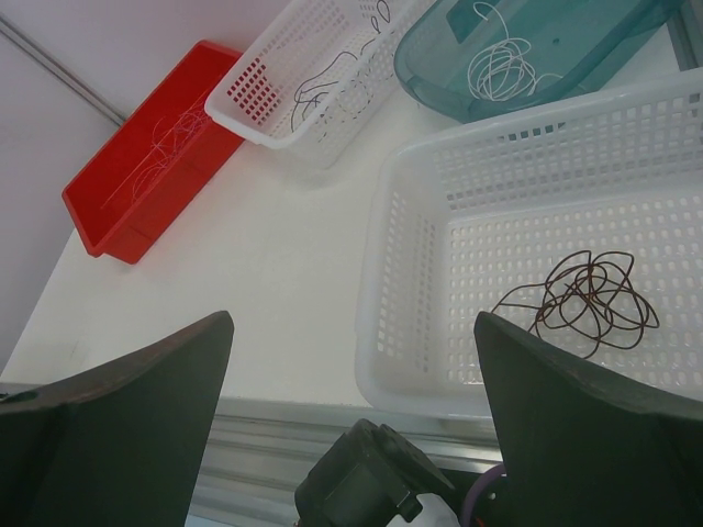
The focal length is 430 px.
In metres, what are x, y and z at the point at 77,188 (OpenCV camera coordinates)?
(-0.584, -0.154, 0.891)

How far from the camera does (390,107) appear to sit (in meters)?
0.65

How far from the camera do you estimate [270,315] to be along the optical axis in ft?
1.84

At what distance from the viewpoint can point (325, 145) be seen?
0.60 meters

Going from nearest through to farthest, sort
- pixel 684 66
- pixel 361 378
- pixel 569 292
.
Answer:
pixel 361 378 < pixel 569 292 < pixel 684 66

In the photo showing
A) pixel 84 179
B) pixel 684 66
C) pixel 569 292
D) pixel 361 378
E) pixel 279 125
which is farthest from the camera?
pixel 84 179

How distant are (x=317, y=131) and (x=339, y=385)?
0.32 metres

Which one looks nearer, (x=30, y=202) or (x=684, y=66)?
(x=684, y=66)

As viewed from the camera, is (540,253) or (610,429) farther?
(540,253)

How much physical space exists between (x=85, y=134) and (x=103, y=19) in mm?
313

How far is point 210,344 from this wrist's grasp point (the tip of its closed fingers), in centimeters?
4.9

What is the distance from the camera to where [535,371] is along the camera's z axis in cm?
9.4

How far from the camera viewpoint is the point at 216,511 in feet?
1.51

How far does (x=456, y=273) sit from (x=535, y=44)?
35.4 centimetres

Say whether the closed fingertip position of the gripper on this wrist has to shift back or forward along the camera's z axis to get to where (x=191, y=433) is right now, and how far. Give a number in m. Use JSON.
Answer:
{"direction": "back", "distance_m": 0.041}

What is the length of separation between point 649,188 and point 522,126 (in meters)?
0.14

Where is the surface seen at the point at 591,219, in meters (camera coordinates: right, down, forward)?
(0.236, -0.043, 0.425)

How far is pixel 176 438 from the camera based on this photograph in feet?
0.33

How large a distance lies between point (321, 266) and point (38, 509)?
19.89 inches

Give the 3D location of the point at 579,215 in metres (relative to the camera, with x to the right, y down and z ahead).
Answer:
(0.227, -0.047, 0.432)

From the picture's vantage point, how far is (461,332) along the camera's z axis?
41.7 cm

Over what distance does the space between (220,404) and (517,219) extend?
0.42 metres

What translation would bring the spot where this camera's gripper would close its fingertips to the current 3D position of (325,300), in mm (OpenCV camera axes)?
(-35, 29, 385)

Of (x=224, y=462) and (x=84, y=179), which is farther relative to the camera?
(x=84, y=179)

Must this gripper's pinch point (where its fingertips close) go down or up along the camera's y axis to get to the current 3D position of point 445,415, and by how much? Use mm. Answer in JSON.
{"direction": "down", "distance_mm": 88}

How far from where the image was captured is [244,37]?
900 millimetres

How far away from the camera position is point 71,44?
0.97 metres
